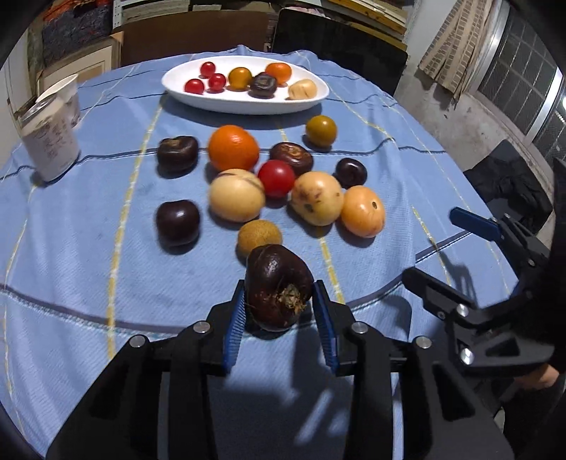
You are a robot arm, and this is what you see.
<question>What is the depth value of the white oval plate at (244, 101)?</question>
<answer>198 millimeters</answer>
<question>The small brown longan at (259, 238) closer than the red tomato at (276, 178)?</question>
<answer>Yes</answer>
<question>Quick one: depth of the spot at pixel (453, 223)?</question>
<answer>162 millimeters</answer>
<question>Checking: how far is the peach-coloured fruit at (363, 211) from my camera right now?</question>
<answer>156 millimeters</answer>
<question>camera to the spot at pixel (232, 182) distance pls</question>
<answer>139 millimeters</answer>
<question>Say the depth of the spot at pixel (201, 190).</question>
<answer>169 millimeters</answer>
